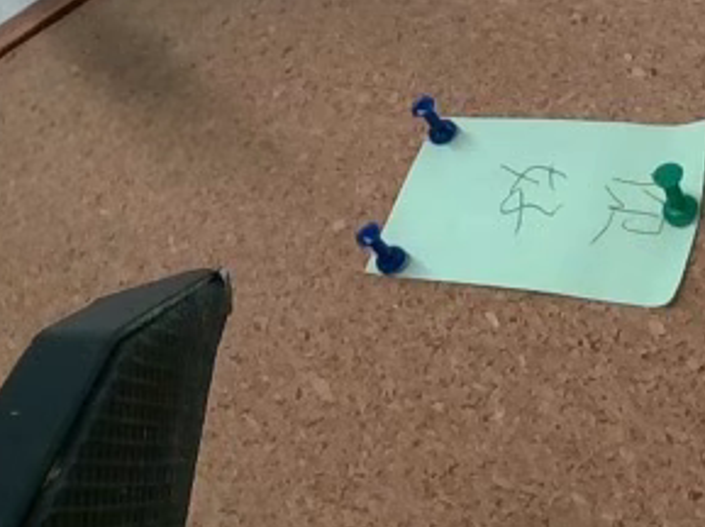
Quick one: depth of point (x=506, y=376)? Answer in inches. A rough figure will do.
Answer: The depth is 8 inches.
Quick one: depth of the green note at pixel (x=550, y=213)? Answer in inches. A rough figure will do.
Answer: The depth is 9 inches.
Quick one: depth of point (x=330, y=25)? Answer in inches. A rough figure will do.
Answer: The depth is 12 inches.
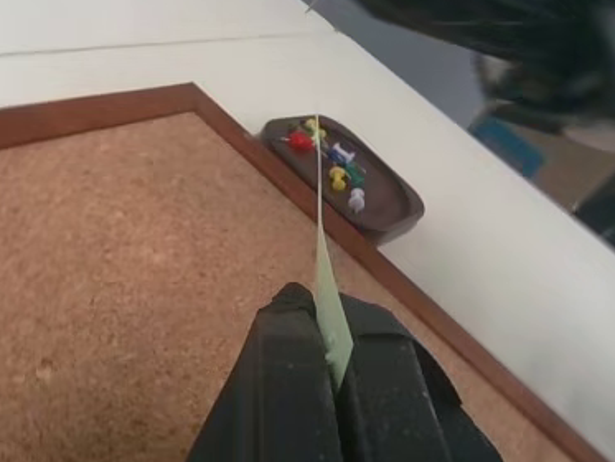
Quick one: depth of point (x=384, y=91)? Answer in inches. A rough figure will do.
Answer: The depth is 21 inches.
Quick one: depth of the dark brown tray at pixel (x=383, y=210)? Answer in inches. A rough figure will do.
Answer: The depth is 14 inches.
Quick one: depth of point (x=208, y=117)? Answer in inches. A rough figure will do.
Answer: The depth is 12 inches.
